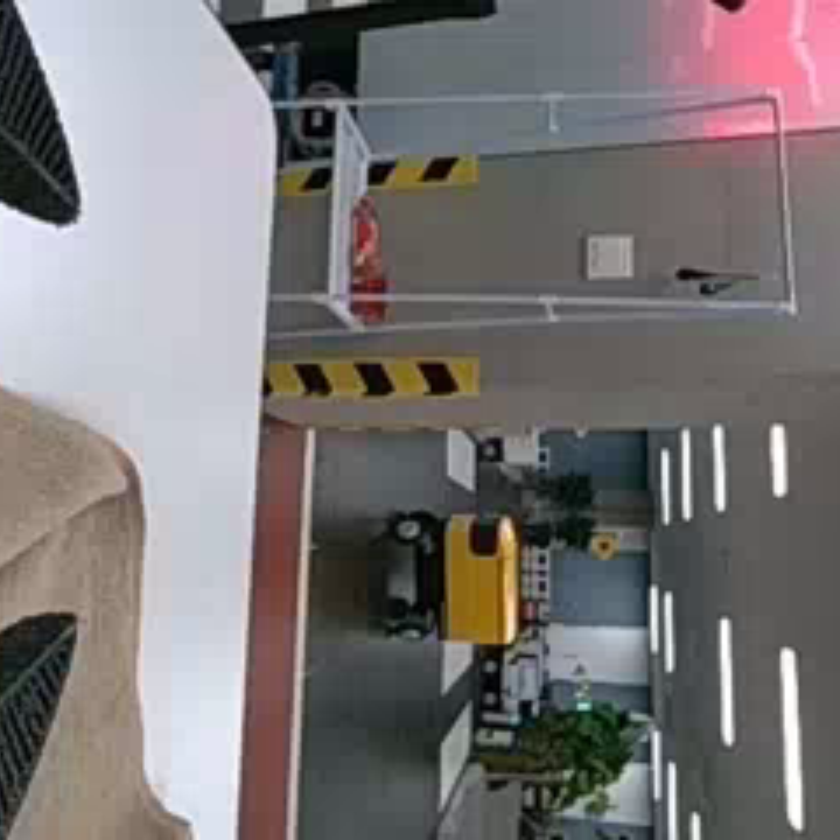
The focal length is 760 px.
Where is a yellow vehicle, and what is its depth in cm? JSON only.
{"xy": [481, 586], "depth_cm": 448.3}
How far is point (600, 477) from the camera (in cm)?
1251.3
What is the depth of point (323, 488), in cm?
342.7
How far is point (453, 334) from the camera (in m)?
2.194
